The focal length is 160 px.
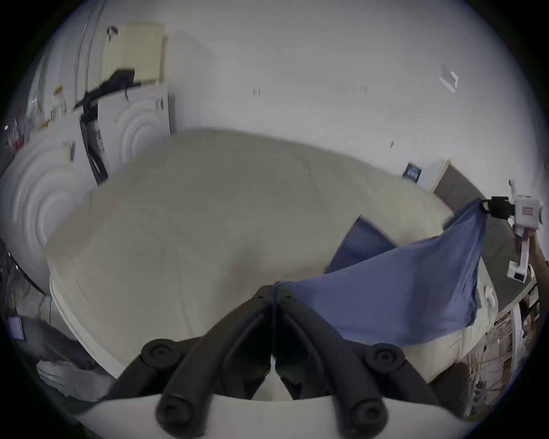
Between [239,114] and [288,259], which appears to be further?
[239,114]

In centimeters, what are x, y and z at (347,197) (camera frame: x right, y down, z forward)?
(25.0, -7.7, 52.0)

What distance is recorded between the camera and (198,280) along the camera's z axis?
25.3 cm

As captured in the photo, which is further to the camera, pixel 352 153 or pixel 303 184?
pixel 352 153

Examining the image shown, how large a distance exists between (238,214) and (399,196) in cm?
75.3

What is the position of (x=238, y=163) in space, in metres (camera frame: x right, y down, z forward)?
(-0.133, -0.208, 0.567)

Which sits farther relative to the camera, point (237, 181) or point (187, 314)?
point (237, 181)

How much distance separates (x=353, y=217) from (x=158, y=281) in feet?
1.661

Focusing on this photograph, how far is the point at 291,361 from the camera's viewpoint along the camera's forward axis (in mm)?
70

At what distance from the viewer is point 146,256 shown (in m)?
0.256

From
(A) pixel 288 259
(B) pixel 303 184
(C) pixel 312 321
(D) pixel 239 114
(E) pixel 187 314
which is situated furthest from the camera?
(D) pixel 239 114

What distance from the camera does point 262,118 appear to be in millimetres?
900

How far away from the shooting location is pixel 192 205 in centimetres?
37.7

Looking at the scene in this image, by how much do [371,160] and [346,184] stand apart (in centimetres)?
62.6

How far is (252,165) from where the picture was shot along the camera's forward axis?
570 millimetres

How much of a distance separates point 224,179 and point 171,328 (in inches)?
16.56

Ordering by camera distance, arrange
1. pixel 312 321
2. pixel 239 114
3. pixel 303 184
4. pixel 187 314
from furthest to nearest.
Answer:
pixel 239 114
pixel 303 184
pixel 187 314
pixel 312 321

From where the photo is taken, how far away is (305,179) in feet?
1.833

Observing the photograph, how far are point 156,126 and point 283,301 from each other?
1151 millimetres

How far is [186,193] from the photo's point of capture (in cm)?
40.6

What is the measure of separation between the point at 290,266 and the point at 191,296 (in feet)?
0.626

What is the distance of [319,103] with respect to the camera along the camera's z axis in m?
0.793

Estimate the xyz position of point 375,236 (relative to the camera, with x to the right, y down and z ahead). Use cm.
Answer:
(27.7, 4.4, 39.3)
